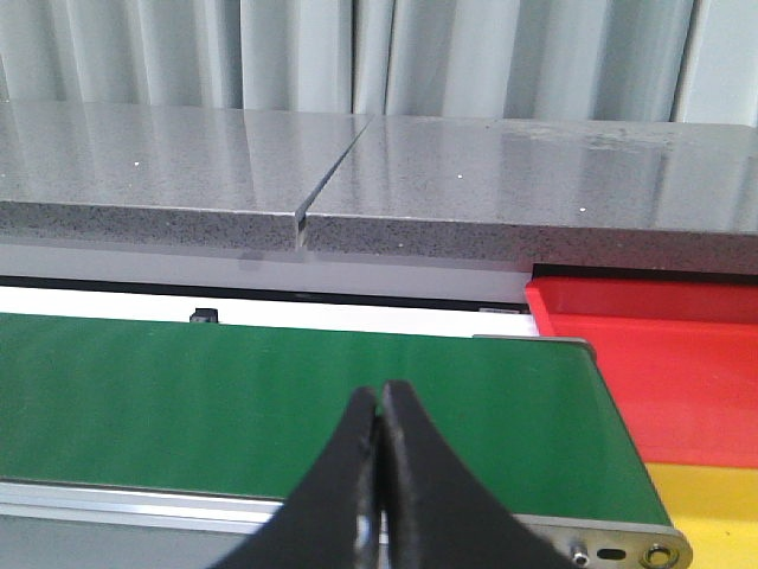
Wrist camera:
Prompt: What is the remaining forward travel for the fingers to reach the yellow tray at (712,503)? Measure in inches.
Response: 6.8

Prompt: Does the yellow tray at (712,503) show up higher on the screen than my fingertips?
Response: no

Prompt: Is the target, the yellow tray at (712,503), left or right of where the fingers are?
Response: right

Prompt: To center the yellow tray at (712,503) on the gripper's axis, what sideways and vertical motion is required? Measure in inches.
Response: right by 7.4 and down by 6.8

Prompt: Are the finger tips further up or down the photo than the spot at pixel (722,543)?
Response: up

